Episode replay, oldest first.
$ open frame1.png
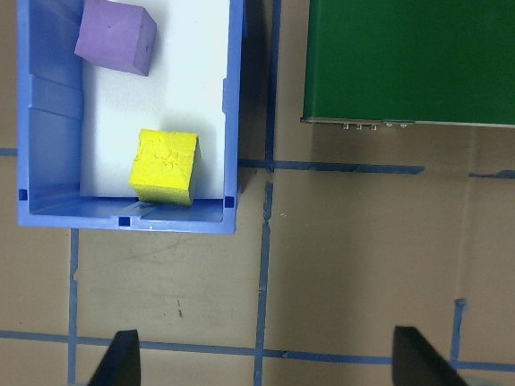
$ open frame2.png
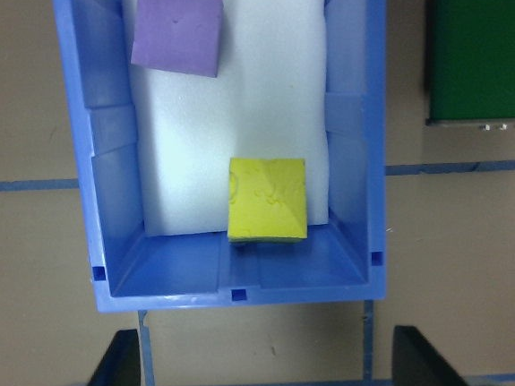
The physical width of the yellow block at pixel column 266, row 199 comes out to two inches.
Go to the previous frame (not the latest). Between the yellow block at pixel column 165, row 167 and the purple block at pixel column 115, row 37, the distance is five inches.
